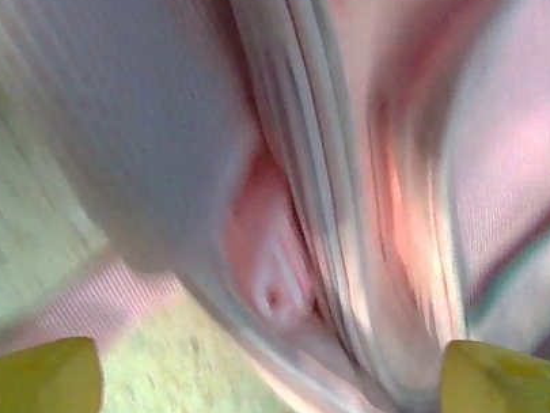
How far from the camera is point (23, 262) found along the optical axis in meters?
0.14

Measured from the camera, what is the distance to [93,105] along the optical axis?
0.312 ft

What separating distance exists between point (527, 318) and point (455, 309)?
64 mm

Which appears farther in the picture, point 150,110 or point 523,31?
point 523,31

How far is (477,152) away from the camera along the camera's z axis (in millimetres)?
149

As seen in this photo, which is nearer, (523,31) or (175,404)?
(523,31)

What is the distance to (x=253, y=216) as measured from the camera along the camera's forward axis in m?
0.12

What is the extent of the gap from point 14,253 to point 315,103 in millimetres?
88

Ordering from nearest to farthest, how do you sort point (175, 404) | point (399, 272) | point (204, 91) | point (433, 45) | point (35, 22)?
point (35, 22), point (204, 91), point (433, 45), point (399, 272), point (175, 404)

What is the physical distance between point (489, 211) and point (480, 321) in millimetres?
39

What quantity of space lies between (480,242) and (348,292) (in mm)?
52

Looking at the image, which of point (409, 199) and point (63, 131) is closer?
point (63, 131)

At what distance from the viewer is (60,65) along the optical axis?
90 millimetres

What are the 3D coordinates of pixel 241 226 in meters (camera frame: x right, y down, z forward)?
(-0.008, 0.004, 0.123)

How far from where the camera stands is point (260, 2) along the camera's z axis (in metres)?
0.11

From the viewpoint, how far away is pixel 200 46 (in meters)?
0.11

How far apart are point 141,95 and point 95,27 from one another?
0.050 ft

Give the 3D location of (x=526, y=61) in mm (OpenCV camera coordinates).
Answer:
(74, -43, 154)

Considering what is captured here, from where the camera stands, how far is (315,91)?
11.7cm

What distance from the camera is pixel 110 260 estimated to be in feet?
0.53

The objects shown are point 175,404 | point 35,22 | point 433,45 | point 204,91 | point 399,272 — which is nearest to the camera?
point 35,22

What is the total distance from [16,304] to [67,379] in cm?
7.3

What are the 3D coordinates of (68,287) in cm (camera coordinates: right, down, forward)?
(-6.0, 2.3, 15.2)
